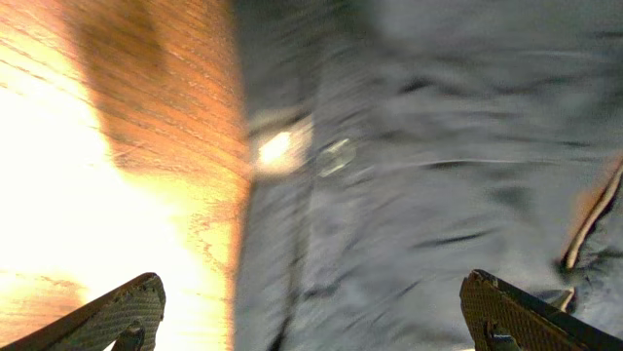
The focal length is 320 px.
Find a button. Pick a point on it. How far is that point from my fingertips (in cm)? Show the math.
Where the fingertips would meet: pixel (309, 288), depth ≈ 9.5 cm
Button: pixel (336, 156), depth ≈ 21.7 cm
Forward = object depth - fingertip depth = 21.7 - 9.5 = 12.2 cm
Right of the fingertips ≈ 1.7 cm
Down from the fingertips ≈ -4.7 cm
Distance = sqrt(forward^2 + right^2 + down^2) = sqrt(12.2^2 + 1.7^2 + (-4.7)^2) = 13.2 cm
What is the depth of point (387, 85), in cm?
21.8
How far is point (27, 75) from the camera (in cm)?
12.8
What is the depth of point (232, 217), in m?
0.194
